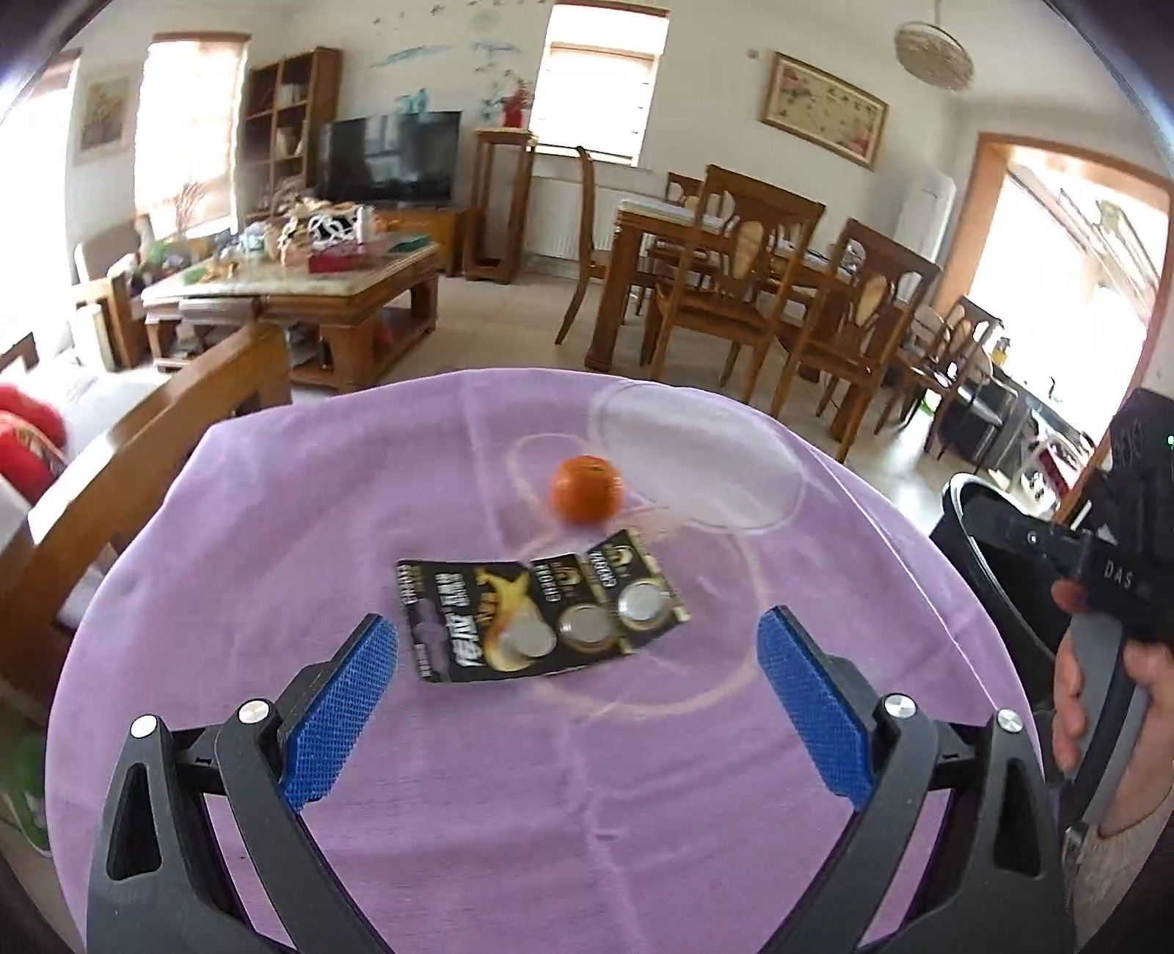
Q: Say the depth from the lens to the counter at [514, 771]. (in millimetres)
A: 146 mm.
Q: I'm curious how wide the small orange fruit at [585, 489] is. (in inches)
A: 1.6 in.
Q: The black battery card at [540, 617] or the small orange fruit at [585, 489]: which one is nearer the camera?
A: The black battery card.
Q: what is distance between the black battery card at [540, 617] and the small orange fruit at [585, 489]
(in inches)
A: 2.7 in.
